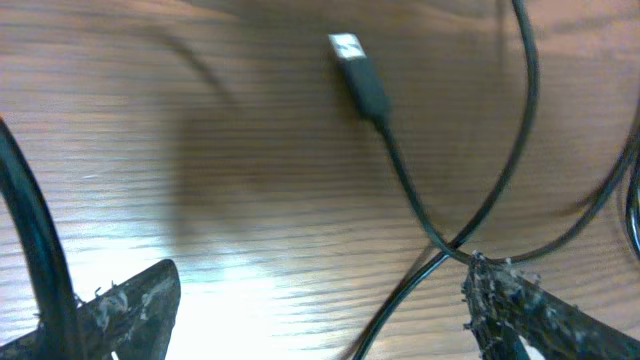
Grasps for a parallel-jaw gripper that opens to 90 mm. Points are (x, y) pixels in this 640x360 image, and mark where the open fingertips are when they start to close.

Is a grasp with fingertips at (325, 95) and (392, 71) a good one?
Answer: Yes

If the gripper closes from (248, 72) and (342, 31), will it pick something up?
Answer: No

